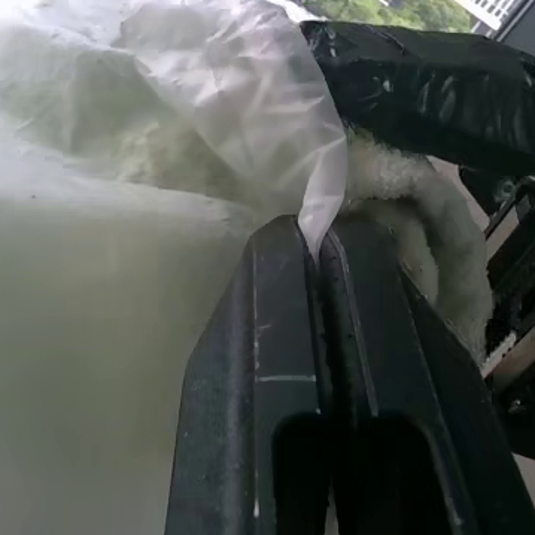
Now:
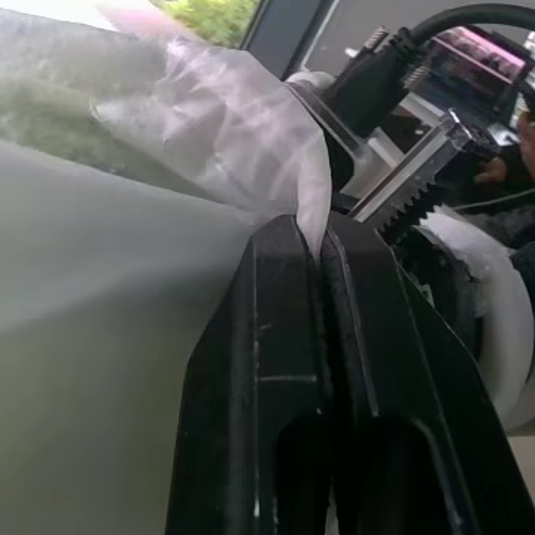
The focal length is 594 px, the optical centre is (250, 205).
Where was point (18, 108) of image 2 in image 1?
moved
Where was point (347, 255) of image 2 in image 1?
on the gripper
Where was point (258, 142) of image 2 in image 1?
moved
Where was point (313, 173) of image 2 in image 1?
moved
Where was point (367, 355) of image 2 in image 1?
on the gripper
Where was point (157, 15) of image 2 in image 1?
hidden
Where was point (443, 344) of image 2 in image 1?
on the gripper
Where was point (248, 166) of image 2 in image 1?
moved
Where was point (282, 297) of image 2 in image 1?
on the gripper
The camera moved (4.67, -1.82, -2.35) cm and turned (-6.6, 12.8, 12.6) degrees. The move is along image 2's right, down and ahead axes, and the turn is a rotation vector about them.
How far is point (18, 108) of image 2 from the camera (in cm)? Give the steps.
In image 1: it moved, so can't triangulate
Depth ≈ 10.3 cm
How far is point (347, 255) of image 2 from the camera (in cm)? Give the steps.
In image 1: it moves with the camera, so can't triangulate
Depth ≈ 7.6 cm
